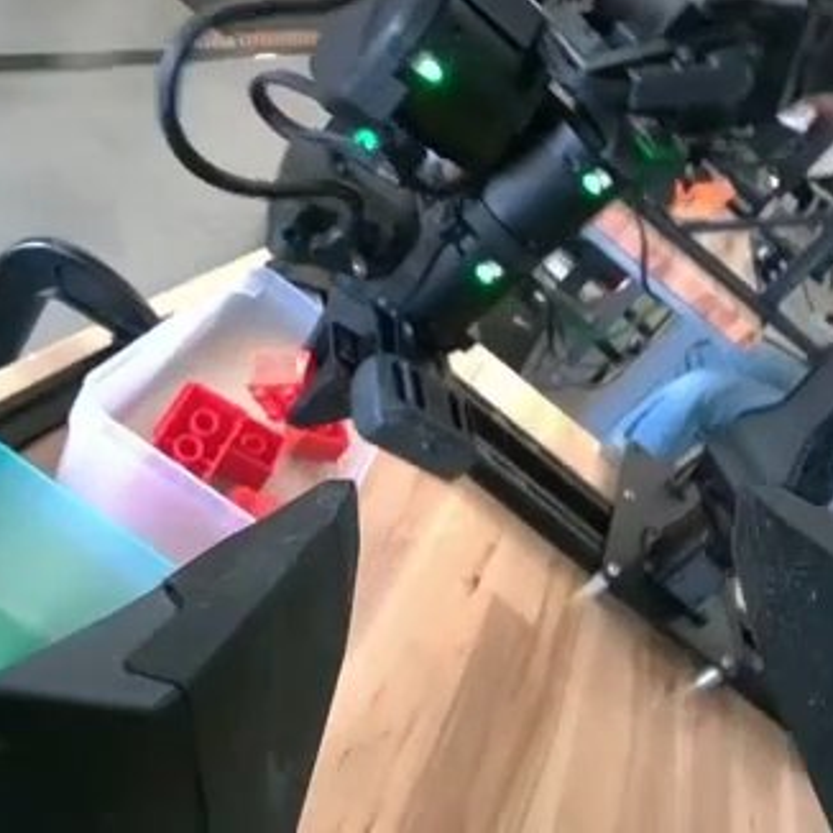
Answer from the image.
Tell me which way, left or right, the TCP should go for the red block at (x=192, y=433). left
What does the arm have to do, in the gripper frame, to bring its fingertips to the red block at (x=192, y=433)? left 16.0 cm, down 11.3 cm, forward 28.9 cm
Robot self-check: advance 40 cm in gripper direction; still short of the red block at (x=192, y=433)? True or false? false
